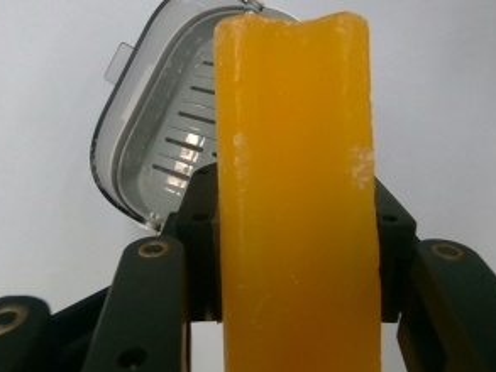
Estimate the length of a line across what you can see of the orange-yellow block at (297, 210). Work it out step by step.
Physical size ≈ 3.2 cm
Edge pixels: (221, 213), (373, 208)
Size in pixels = √((373 − 221)² + (213 − 208)²) = 152 px
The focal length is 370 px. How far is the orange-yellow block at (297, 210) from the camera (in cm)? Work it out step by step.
Distance from the camera = focal length × physical size / size in pixels = 370 × 3.2 / 152 = 7.8 cm
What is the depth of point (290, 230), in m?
0.076
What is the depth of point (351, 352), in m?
0.076
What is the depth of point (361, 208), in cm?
7.7
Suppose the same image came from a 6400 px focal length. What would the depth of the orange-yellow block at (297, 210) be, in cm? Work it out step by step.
Distance from the camera = focal length × physical size / size in pixels = 6400 × 3.2 / 152 = 134.7 cm
